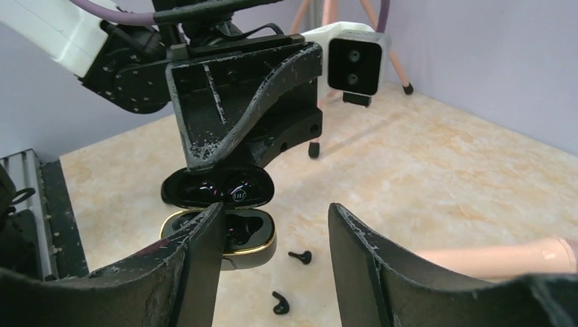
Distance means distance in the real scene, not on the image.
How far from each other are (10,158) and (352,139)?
66.7 centimetres

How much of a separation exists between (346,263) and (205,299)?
4.9cm

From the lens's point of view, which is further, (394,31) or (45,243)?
(394,31)

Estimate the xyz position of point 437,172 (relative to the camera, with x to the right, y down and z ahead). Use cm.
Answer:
(24.0, 1.4, 52.1)

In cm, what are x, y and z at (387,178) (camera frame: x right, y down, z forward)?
(15.7, 2.3, 51.8)

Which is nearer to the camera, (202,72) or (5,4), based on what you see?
(202,72)

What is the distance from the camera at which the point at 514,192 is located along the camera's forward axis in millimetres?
474

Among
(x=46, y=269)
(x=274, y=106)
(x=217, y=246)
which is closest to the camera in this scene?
(x=217, y=246)

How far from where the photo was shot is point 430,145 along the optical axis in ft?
1.890

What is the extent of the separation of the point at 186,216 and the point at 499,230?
0.430 meters

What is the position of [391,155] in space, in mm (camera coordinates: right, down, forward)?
(178, -13, 560)

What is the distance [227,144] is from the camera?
15.8cm

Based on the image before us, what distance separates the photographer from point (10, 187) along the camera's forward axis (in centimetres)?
38.3

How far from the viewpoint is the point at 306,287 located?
0.377m

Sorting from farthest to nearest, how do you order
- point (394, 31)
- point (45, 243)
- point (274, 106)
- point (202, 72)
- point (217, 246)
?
1. point (394, 31)
2. point (45, 243)
3. point (274, 106)
4. point (202, 72)
5. point (217, 246)

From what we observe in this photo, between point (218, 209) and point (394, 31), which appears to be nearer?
point (218, 209)

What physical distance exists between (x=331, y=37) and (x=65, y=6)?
0.202m

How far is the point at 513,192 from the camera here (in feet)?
1.557

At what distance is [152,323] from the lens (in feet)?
0.213

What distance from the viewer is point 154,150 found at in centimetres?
61.7

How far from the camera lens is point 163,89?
27.4 centimetres

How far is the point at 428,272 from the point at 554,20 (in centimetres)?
60.6

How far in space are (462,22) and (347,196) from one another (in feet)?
1.323
